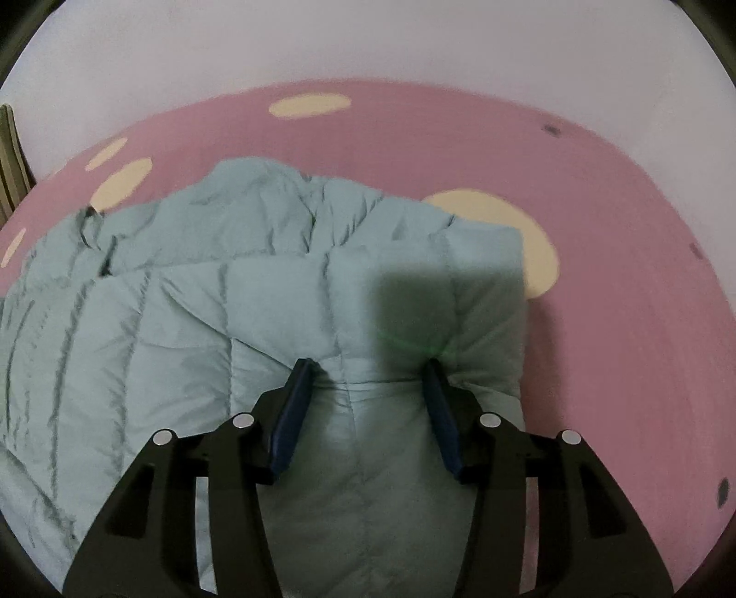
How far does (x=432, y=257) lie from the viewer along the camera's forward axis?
11.7 centimetres

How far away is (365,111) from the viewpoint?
11.25 inches

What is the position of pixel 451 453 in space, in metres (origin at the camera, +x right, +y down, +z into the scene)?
(0.024, 0.044, 0.072)

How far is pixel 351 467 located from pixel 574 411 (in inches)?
4.31

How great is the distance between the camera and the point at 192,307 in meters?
0.116

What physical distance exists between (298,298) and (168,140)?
0.356 meters

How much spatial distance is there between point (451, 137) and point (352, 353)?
0.846 feet

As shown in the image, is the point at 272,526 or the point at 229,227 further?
the point at 229,227

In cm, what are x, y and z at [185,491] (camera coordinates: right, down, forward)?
(-5.0, 5.2, 5.3)

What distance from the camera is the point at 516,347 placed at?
0.107 metres

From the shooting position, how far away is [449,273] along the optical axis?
4.50 inches

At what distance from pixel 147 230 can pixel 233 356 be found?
0.409 ft

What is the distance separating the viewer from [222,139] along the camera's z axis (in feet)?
0.819

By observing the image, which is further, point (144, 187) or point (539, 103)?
point (539, 103)

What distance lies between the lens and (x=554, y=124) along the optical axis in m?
0.360

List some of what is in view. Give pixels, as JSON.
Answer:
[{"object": "pink bedspread", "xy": [620, 221]}, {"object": "pale wall", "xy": [368, 41]}]

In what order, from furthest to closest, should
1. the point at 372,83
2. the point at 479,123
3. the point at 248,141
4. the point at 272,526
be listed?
the point at 372,83, the point at 479,123, the point at 248,141, the point at 272,526

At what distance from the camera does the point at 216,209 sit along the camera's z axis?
155 millimetres
